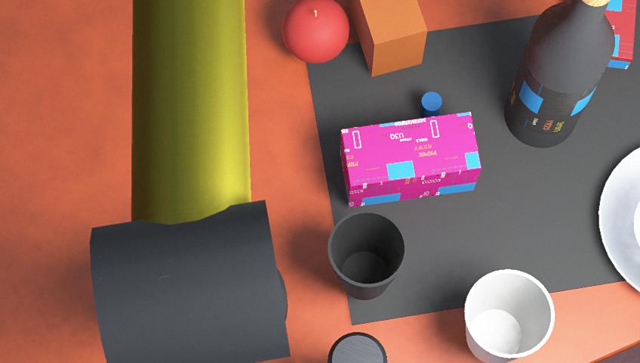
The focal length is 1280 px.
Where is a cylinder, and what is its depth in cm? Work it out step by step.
Position in the image: (430, 105)
Opposite edges: (430, 92), (430, 116)
Apparent size = 116 − 92 = 24 px
Real size ≈ 2.5 cm
Distance = focal length × real size / apparent size = 1280 × 2.5 / 24 = 133.3 cm
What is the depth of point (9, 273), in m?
1.292
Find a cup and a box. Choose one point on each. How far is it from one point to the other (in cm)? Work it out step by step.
Cup: pixel (367, 252), depth ≈ 129.2 cm
Box: pixel (409, 159), depth ≈ 125.2 cm
Offset across the image ≈ 10.2 cm
Depth offset = 129.2 − 125.2 = 4.0 cm
Distance = √(offset across the image² + depth offset²) = √(10.2² + 4.0²) = 11.0 cm
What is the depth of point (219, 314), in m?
0.673
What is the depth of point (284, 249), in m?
1.300
